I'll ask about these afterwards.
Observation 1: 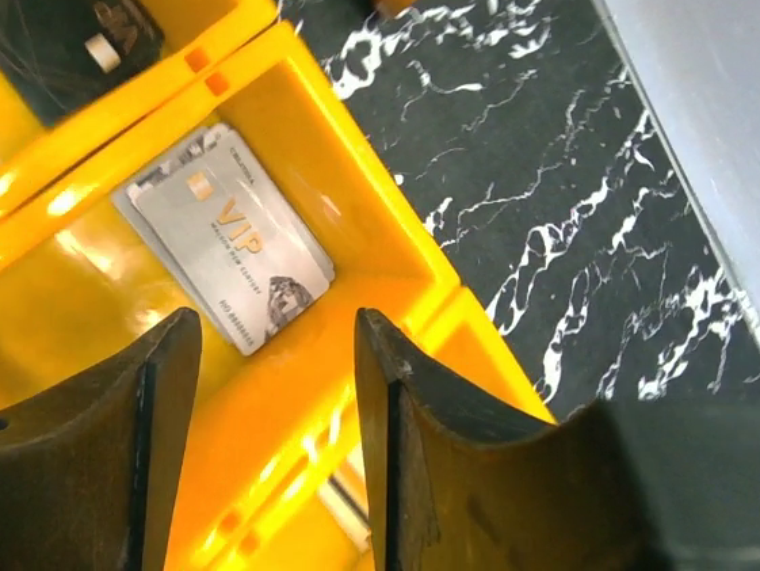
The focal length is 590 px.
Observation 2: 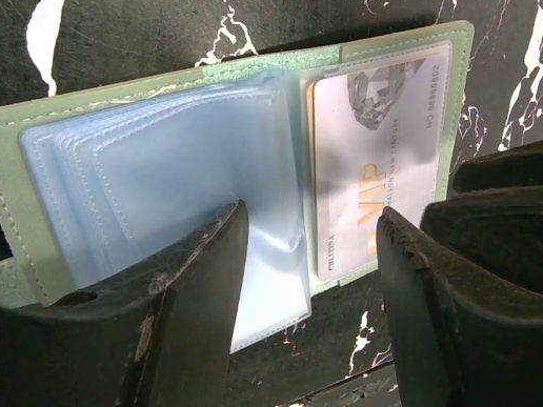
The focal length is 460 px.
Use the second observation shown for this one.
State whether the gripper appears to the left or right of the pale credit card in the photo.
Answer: left
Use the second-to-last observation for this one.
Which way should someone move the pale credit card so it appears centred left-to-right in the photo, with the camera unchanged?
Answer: right
